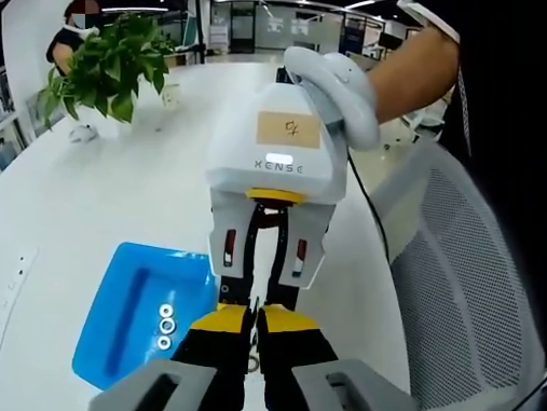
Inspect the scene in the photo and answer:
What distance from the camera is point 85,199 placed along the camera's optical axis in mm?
334

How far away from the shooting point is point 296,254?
155 mm

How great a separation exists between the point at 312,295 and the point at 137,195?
328mm

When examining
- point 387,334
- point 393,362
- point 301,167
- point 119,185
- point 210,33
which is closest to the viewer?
point 301,167

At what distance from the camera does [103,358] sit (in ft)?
0.491

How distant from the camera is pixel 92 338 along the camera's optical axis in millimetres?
143

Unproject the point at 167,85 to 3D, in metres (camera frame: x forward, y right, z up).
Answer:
(0.593, -0.326, 0.381)

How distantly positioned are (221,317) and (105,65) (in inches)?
20.87

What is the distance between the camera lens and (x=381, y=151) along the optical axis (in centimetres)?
212.3

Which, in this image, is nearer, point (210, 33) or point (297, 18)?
point (297, 18)

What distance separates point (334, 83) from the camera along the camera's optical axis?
0.287ft

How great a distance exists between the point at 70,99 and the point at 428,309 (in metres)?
0.825

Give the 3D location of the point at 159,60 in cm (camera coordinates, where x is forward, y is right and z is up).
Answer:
(40.5, -25.8, 34.1)

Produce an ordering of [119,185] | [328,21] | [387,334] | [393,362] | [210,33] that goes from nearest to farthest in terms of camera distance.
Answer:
[393,362] < [387,334] < [119,185] < [328,21] < [210,33]

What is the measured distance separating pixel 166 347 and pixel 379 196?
39.4 centimetres

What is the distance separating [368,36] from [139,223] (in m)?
6.170

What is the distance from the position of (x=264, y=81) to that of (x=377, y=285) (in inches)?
39.49

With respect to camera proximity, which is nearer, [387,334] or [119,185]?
[387,334]

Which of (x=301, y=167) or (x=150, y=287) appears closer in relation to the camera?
(x=301, y=167)

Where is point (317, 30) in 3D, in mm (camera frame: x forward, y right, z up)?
(4287, 1188, 4224)

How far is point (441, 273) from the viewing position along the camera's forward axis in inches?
9.91

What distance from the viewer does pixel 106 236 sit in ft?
0.924

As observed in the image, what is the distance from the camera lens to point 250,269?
0.528 feet
